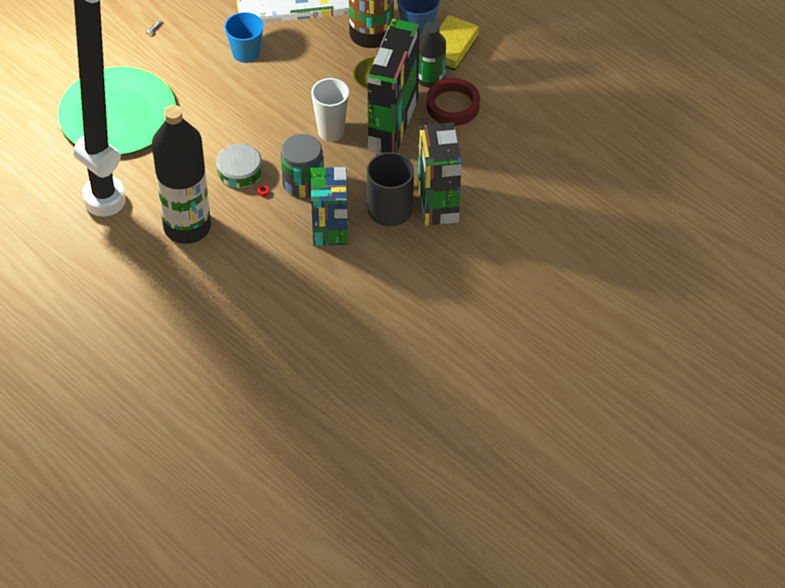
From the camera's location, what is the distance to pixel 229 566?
10.829 feet

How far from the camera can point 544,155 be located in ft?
12.547

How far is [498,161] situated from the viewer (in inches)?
150.20

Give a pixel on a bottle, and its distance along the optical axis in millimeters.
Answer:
[181,178], 3549 millimeters

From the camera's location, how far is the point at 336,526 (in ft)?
10.976

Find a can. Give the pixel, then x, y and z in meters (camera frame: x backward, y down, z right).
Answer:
[239, 165], at (-3.761, -0.237, -0.283)

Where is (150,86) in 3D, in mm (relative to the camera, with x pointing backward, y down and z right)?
(-3910, -398, -465)

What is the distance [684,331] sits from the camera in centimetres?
358.3

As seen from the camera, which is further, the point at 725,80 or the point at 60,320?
the point at 725,80

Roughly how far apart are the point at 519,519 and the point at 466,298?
46.1 centimetres

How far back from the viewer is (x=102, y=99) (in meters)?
3.523

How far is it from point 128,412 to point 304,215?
521mm

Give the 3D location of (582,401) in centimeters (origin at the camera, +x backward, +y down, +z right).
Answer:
(-349.4, 18.5, 32.6)

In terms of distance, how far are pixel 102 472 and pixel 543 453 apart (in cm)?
74.2

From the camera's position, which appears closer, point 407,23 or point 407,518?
point 407,518

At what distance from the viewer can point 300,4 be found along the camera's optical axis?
13.235 feet

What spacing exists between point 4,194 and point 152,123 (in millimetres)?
311

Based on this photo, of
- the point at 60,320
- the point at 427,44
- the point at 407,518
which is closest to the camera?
the point at 407,518

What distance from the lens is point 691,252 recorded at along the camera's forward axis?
3689mm
